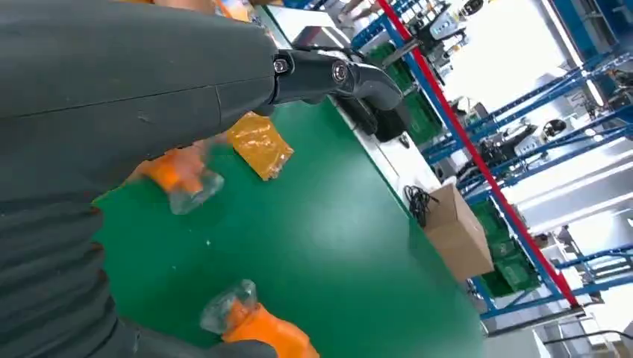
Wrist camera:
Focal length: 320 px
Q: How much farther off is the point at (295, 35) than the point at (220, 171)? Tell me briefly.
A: 492 millimeters, approximately.
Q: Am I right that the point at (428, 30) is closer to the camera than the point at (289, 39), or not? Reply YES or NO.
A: NO.
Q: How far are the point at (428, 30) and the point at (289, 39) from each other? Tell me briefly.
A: 2897 millimeters
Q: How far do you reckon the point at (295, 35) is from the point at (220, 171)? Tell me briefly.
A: About 647 millimeters.
